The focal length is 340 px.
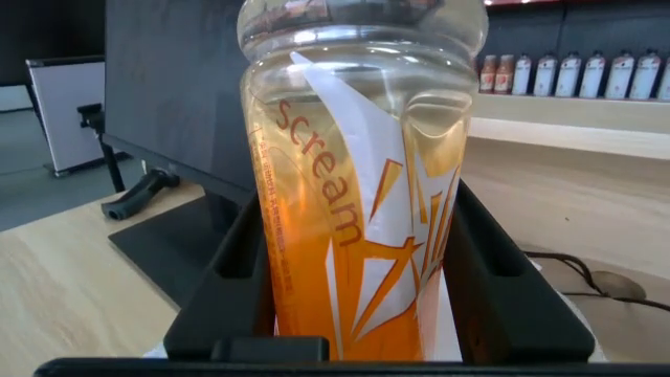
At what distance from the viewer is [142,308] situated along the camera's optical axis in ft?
1.065

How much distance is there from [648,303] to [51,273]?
0.620 meters

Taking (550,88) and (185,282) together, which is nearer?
(185,282)

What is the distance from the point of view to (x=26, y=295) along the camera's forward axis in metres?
0.347

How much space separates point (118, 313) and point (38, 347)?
0.196 ft

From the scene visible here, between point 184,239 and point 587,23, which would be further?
point 587,23

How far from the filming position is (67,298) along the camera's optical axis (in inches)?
13.46

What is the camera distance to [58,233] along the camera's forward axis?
0.461 m

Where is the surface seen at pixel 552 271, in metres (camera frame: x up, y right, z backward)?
(-0.097, 0.258, -0.403)

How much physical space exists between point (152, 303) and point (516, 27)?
172.9cm

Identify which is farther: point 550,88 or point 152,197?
point 550,88

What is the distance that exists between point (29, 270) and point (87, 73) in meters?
0.604

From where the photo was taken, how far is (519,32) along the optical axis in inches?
58.91

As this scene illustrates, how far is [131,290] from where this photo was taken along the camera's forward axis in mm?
349

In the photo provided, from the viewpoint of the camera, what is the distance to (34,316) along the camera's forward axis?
32.1 cm

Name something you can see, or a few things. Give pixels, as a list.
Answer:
- orange drink bottle (356, 199)

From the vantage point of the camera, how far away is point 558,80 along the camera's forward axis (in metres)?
1.388

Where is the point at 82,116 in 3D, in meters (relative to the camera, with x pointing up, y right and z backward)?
(0.177, -0.610, -0.819)
